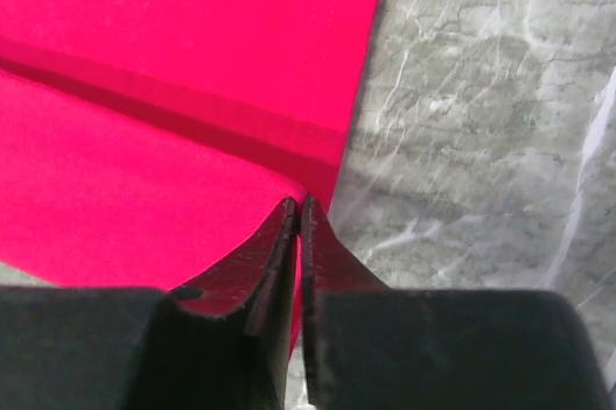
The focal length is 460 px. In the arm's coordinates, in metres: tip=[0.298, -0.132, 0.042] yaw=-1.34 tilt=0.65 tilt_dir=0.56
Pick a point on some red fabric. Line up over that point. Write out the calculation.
Red fabric: at (149, 39)
Spot straight below the gripper: (321, 180)
Gap right in the image ≈ -0.071 m
Gap up in the image ≈ 0.053 m
Image right, in the arm's axes = (cos(yaw), sin(yaw)) = (cos(-1.34), sin(-1.34)) = (0.229, -0.973)
Image up, in the arm's axes = (-sin(yaw), cos(yaw)) = (0.973, 0.229)
Move = gap right · image right + gap up · image up = -0.071 · (0.229, -0.973) + 0.053 · (0.973, 0.229) = (0.035, 0.081) m
New position = tip + move = (0.298, -0.132) + (0.035, 0.081) = (0.333, -0.051) m
Length of the move = √(0.035² + 0.081²) = 0.088 m
Already lined up (within 0.02 m)? 0.088 ≥ 0.02, so no
